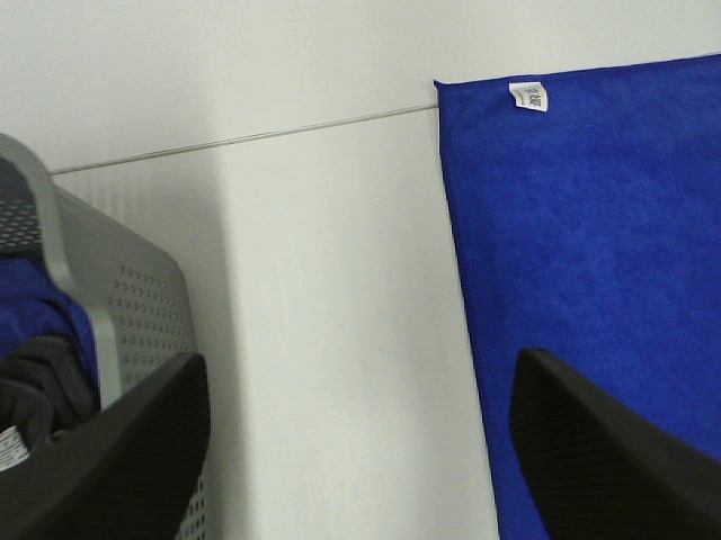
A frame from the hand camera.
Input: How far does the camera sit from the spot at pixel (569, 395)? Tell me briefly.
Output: The range from the camera to the spot at pixel (569, 395) is 9.6 cm.
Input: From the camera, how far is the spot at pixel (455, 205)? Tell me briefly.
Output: The spot at pixel (455, 205) sits 43.5 cm from the camera.
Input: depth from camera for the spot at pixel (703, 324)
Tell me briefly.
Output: The spot at pixel (703, 324) is at a depth of 40.4 cm.
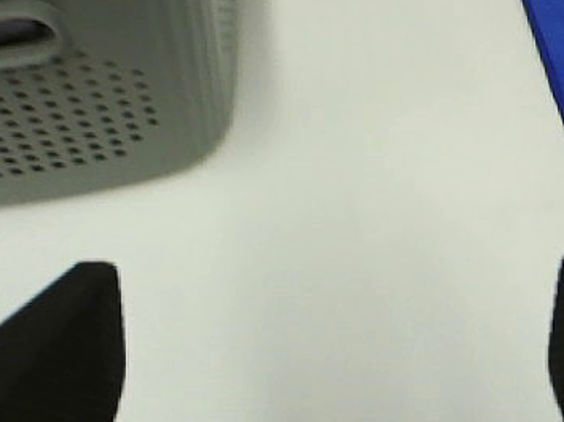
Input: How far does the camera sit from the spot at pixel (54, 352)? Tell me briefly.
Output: The range from the camera to the spot at pixel (54, 352) is 9.8 cm.
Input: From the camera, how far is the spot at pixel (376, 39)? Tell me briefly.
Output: The spot at pixel (376, 39) sits 50.0 cm from the camera.
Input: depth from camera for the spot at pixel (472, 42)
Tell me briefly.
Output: The spot at pixel (472, 42) is at a depth of 49.2 cm.
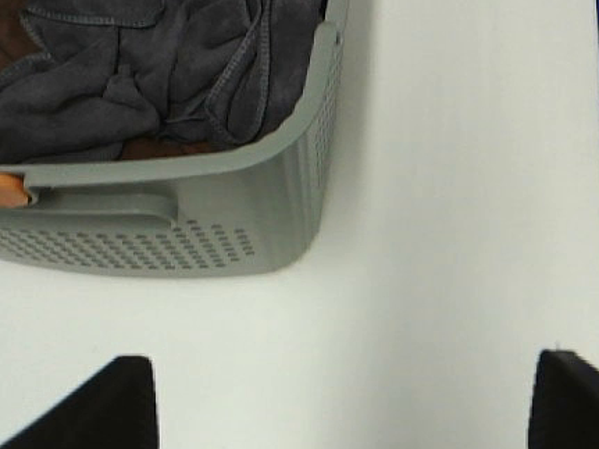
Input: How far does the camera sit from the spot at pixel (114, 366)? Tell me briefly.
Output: The range from the camera to the spot at pixel (114, 366) is 11.2 cm.
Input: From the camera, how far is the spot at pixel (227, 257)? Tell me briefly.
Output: The spot at pixel (227, 257) sits 40.8 cm from the camera.
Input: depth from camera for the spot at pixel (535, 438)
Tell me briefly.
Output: The spot at pixel (535, 438) is at a depth of 11.7 cm.
